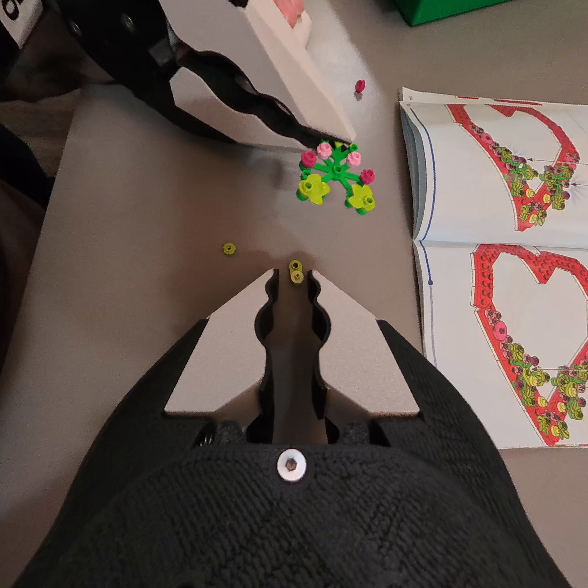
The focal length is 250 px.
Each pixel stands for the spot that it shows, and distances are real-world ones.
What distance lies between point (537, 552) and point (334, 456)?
0.036 metres

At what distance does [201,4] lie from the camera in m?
0.096

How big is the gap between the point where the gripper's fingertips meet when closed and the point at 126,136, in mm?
152

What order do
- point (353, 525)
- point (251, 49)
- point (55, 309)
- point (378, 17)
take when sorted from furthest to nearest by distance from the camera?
point (378, 17)
point (55, 309)
point (251, 49)
point (353, 525)

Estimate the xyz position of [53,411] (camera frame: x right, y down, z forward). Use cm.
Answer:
(-12.9, 6.3, 13.2)

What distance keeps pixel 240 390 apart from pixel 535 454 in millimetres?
181

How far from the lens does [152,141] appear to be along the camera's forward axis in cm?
17.2

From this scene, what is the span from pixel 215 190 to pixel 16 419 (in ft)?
0.553

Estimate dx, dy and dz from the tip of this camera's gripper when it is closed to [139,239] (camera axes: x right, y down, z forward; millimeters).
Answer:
(-98, -21, 3)

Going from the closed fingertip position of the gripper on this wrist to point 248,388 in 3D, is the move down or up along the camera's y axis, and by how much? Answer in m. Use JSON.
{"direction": "down", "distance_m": 0.040}

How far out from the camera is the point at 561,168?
0.534 feet

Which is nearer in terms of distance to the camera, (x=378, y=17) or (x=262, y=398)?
(x=262, y=398)

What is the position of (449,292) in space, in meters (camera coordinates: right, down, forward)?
(0.097, -0.001, 0.154)

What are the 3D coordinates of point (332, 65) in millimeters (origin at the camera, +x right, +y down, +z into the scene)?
(30, -182, 197)

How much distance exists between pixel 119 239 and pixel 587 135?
1.096 feet

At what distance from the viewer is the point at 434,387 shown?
0.070 metres

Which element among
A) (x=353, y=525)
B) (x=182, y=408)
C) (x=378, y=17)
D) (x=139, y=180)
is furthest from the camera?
(x=378, y=17)

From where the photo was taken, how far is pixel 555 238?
0.165 metres

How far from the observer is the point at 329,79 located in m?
0.194

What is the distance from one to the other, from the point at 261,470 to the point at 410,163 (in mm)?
199

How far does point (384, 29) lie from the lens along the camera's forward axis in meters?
0.209

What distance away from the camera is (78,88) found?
18.6 centimetres

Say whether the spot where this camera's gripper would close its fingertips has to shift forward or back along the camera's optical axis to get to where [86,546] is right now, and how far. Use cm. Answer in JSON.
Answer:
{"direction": "back", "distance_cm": 11.3}

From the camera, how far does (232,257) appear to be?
0.516ft

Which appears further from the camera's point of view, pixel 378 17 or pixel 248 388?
pixel 378 17

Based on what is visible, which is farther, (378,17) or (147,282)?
(378,17)

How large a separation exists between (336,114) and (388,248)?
0.085 meters
